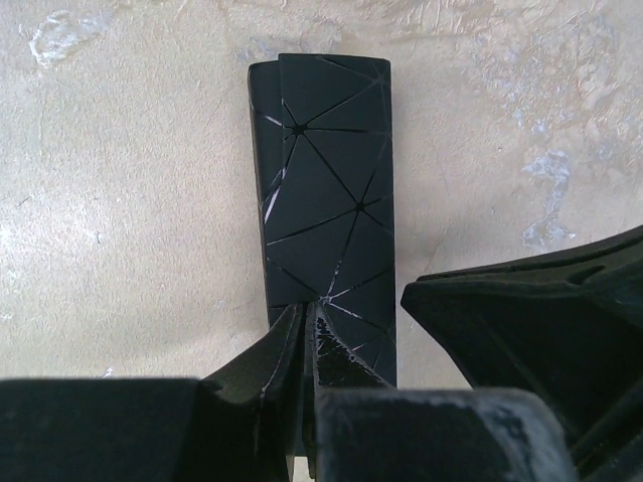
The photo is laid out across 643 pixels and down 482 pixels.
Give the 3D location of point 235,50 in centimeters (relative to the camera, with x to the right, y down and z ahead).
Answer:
(-3.6, -7.9, 16.3)

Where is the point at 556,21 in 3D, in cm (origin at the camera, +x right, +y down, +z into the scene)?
(12.2, -11.4, 20.0)

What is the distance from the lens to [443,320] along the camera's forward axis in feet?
0.486

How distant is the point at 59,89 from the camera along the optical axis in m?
0.149

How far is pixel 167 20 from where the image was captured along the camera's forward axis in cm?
15.5

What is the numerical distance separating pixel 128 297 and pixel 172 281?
19 millimetres

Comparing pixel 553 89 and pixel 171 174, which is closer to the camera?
pixel 171 174

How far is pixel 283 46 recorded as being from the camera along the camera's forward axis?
16.8 cm

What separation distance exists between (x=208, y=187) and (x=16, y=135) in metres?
0.072

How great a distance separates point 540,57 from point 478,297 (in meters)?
0.148

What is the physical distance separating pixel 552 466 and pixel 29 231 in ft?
0.598

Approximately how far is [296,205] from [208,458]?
11.2 cm

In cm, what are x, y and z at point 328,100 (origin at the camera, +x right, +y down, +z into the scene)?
(0.3, -5.0, 14.0)

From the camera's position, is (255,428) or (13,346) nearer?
(255,428)

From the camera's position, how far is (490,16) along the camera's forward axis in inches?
7.49

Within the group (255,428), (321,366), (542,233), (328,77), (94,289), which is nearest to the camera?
(255,428)

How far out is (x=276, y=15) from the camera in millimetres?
165

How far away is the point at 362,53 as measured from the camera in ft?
0.580

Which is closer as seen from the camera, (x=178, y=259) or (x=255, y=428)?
(x=255, y=428)

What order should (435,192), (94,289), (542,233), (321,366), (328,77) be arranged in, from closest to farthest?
1. (321,366)
2. (328,77)
3. (94,289)
4. (435,192)
5. (542,233)

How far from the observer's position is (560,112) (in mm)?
209

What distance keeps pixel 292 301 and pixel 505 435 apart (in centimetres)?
12.0

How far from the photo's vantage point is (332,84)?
0.139m
